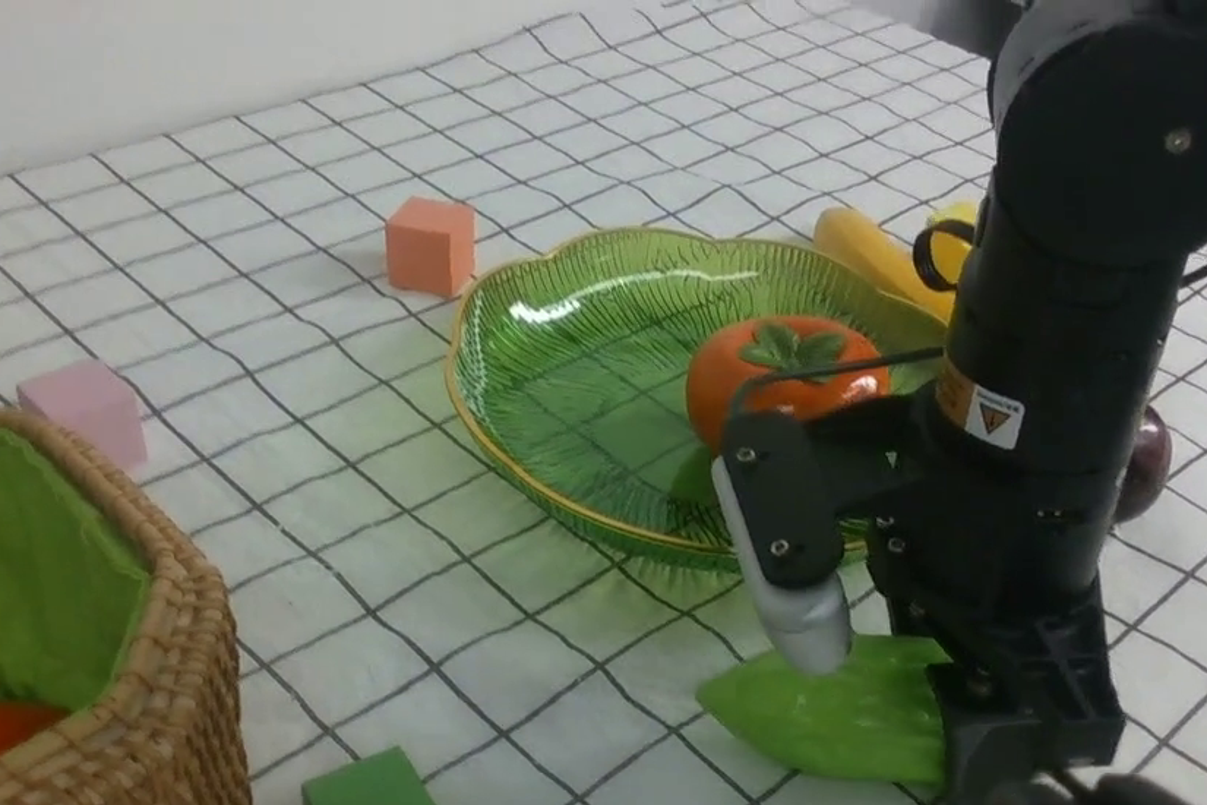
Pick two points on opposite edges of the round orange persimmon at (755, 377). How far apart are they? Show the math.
Physical size ≈ 8.5 cm
Opposite edges: (686, 402), (867, 338)
Apparent size = √((867 − 686)² + (402 − 338)²) = 192 px
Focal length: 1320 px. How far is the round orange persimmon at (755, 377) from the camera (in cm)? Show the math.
Depth = focal length × physical size / apparent size = 1320 × 8.5 / 192 = 58.4 cm
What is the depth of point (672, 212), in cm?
82.8
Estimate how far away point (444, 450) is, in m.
0.619
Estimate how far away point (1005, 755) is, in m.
0.430
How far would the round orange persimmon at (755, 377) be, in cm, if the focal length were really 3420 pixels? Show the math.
Depth = focal length × physical size / apparent size = 3420 × 8.5 / 192 = 151.4 cm
